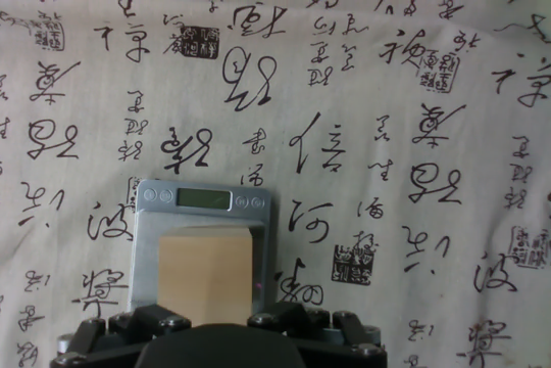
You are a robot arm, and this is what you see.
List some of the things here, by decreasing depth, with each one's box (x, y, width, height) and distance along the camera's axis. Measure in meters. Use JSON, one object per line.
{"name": "silver digital scale", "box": [128, 180, 143, 133], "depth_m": 0.357}
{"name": "wooden block", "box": [157, 226, 96, 100], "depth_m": 0.293}

